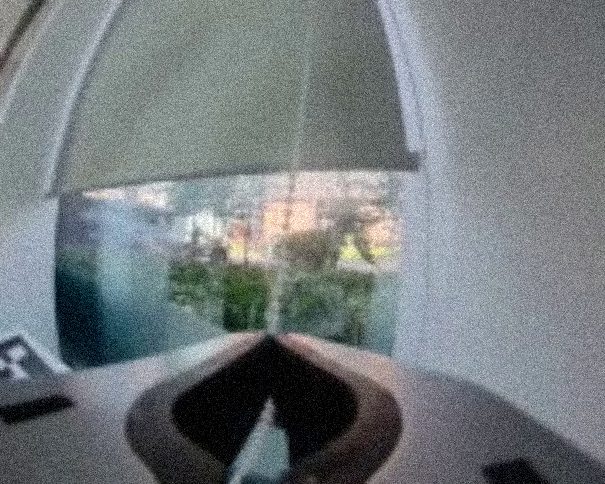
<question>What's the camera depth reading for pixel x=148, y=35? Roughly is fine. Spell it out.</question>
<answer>twenty-nine centimetres</answer>
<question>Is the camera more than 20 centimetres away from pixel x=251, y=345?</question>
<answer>no</answer>
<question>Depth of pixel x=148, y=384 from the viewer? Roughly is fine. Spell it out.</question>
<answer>six centimetres</answer>
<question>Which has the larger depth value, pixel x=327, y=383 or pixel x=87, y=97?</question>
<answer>pixel x=87, y=97</answer>
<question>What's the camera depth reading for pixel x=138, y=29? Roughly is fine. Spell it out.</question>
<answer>thirty centimetres</answer>
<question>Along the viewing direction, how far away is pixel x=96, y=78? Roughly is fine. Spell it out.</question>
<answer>thirty-three centimetres</answer>
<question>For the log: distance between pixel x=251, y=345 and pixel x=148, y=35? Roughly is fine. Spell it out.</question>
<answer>sixty centimetres</answer>
